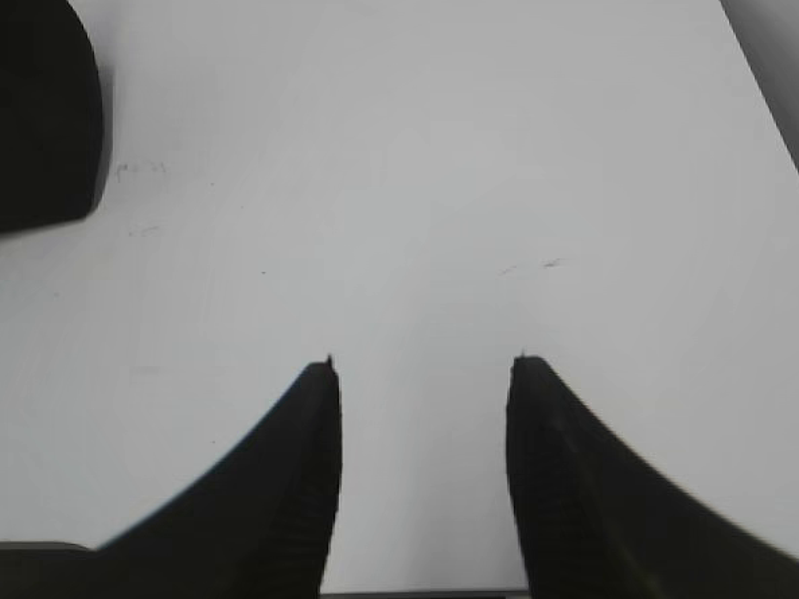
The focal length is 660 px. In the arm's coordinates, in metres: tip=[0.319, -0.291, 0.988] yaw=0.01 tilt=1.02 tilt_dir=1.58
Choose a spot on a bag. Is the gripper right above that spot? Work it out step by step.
Bag: pixel (47, 113)
Spot straight below the gripper: (424, 597)
Error right in the picture ≈ -0.203 m
Error up in the picture ≈ 0.235 m
Picture right, in the arm's axes = (cos(yaw), sin(yaw)) = (cos(0.01), sin(0.01)) = (1.000, 0.010)
Picture up, in the arm's axes = (-sin(yaw), cos(yaw)) = (-0.010, 1.000)
Move = error right × picture right + error up × picture up = -0.203 × (1.000, 0.010) + 0.235 × (-0.010, 1.000) = (-0.205, 0.233) m
New position = tip + move = (0.319, -0.291) + (-0.205, 0.233) = (0.114, -0.058) m
Length of the move = √((-0.205)² + 0.233²) = 0.310 m
Lined up (within 0.02 m)? 0.310 ≥ 0.02, so no
